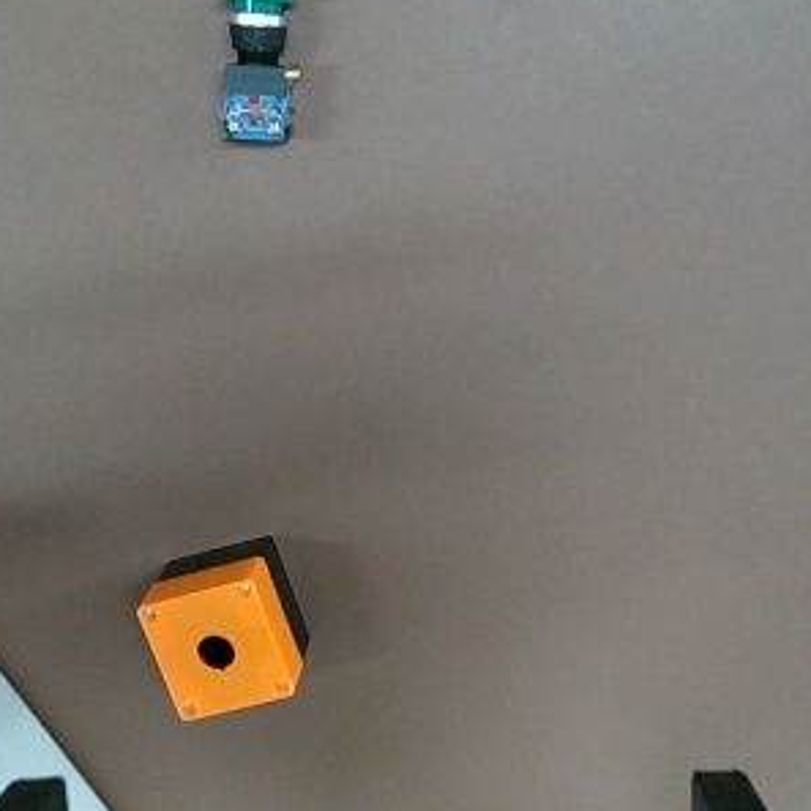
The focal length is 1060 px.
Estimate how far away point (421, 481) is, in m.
0.647
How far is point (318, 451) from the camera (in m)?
0.644
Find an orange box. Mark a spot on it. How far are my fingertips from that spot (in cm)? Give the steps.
Where the fingertips would meet: at (382, 790), depth ≈ 16.4 cm
Orange box: at (222, 626), depth ≈ 61.0 cm
Forward = object depth - fingertip depth = 61.0 - 16.4 = 44.6 cm
Right of the fingertips ≈ -12.2 cm
Down from the fingertips ≈ 6.8 cm
Total distance = √(forward² + right² + down²) = √(44.6² + (-12.2)² + 6.8²) = 46.7 cm
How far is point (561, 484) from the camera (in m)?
0.645
